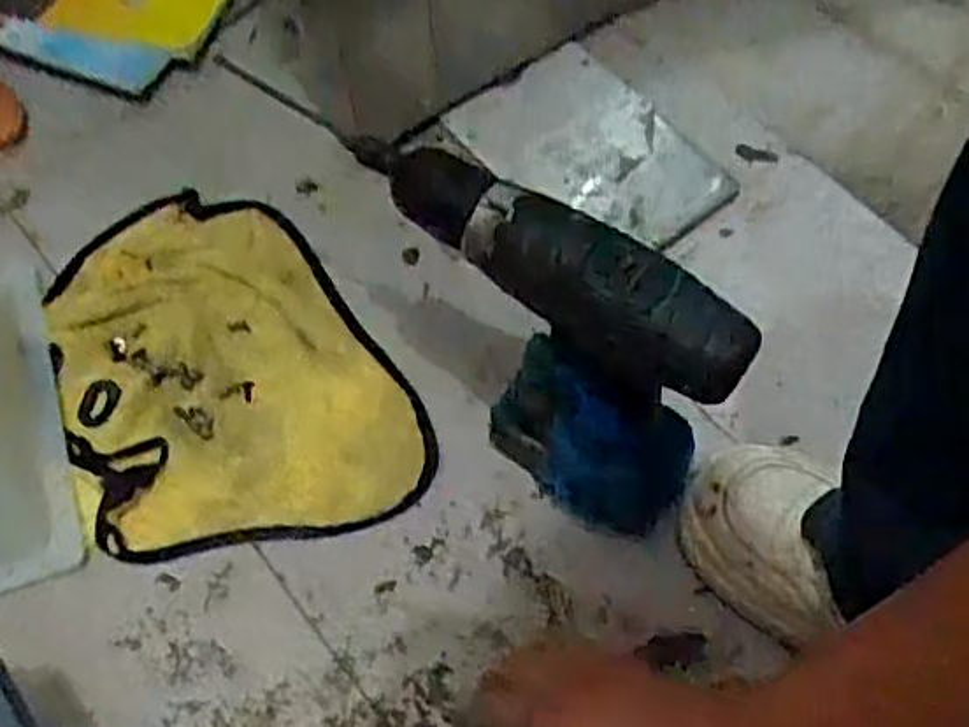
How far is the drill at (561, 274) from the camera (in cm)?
56.1
